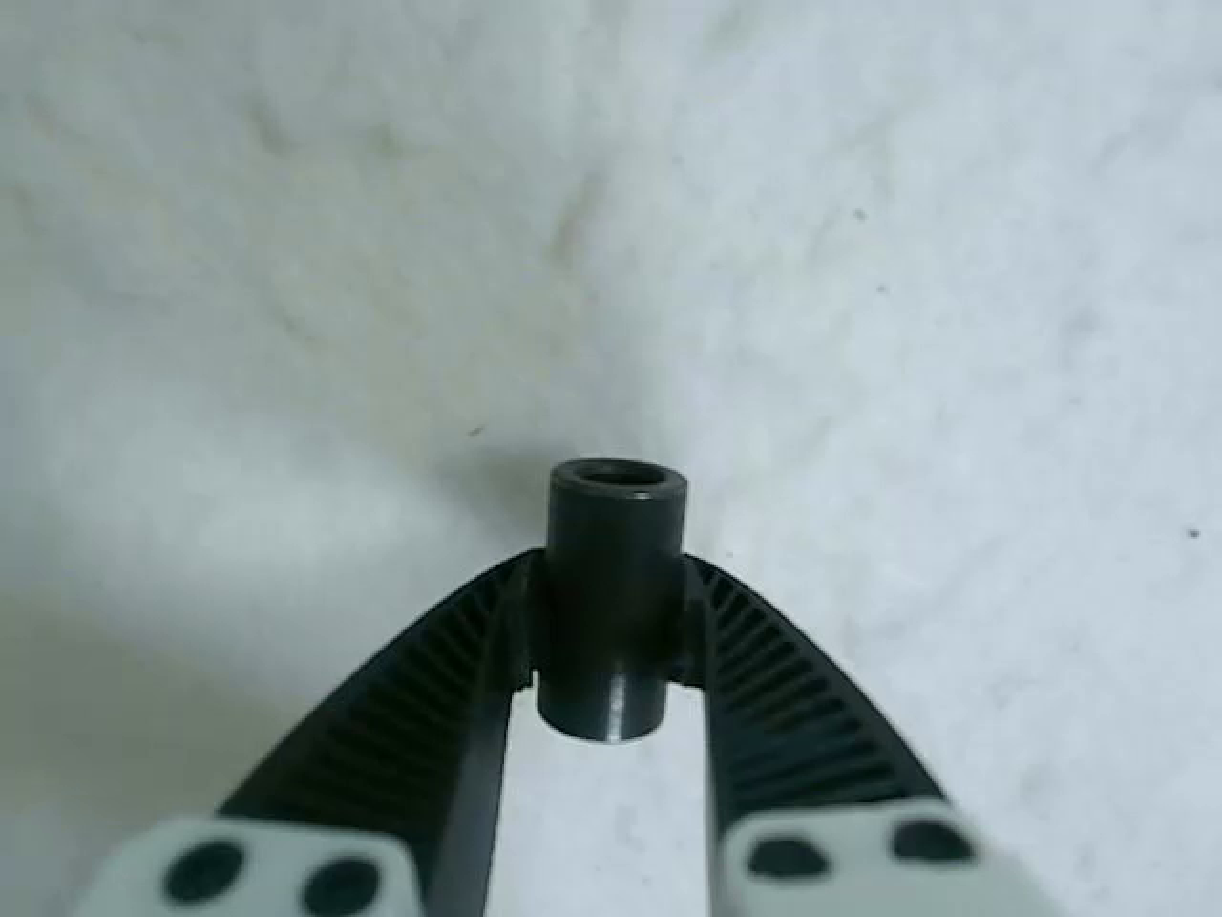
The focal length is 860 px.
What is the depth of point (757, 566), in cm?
14.7
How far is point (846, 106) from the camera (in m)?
0.123
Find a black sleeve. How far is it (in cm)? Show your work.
Location: (615, 572)
Edges: (616, 459), (616, 742)
Apparent size = 742 - 459 = 283 px
Real size ≈ 4.1 cm
Depth = focal length · real size / apparent size = 860 · 4.1 / 283 = 12.5 cm
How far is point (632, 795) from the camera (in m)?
0.162
